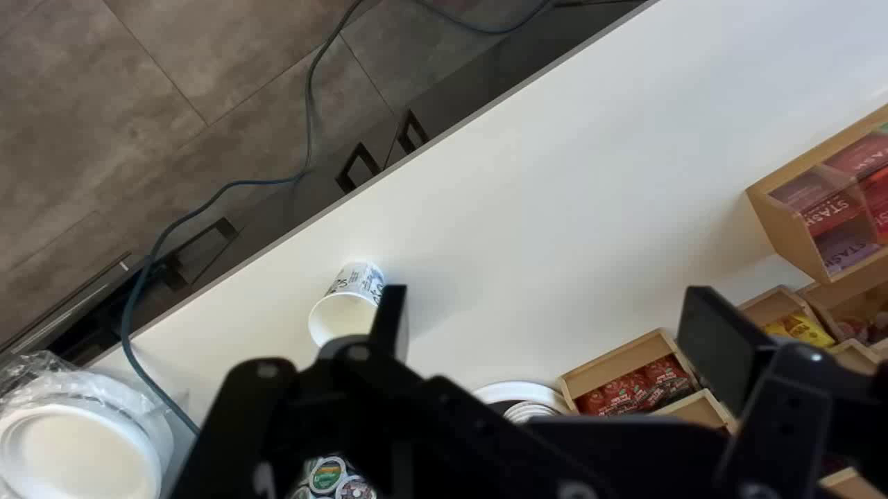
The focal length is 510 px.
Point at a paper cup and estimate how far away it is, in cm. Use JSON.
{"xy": [343, 312], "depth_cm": 61.6}
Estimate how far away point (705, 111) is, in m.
0.584
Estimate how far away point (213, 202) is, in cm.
140.7
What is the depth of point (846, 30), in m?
0.548
